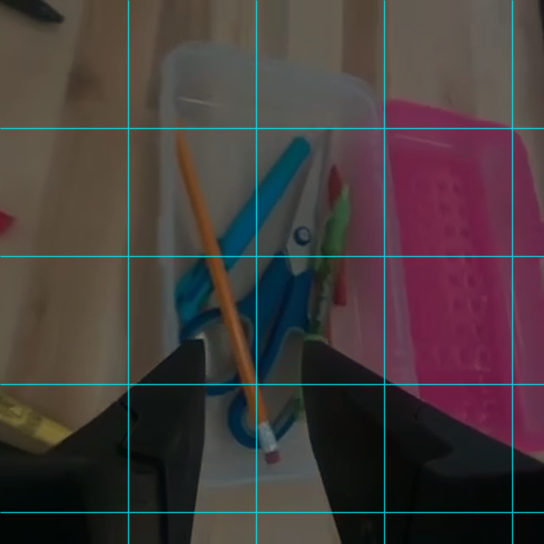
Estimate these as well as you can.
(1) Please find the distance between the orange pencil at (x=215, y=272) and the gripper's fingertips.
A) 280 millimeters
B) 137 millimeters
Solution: B
